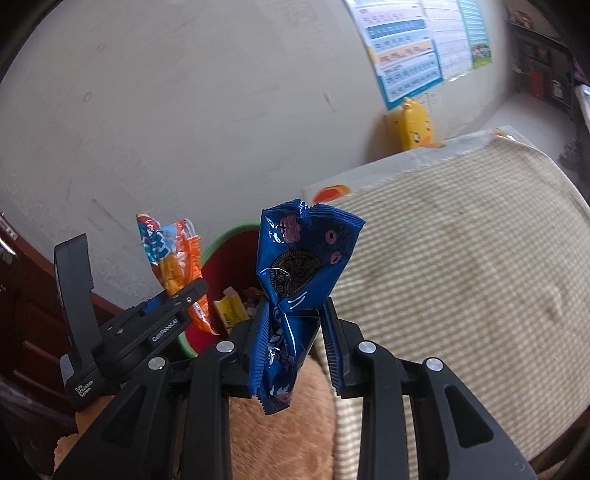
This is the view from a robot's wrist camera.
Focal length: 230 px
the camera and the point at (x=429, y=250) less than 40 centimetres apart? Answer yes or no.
yes
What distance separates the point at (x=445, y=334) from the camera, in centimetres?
19.5 centimetres
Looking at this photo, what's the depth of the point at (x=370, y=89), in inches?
20.1 inches
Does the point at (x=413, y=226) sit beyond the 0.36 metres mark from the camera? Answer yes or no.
no
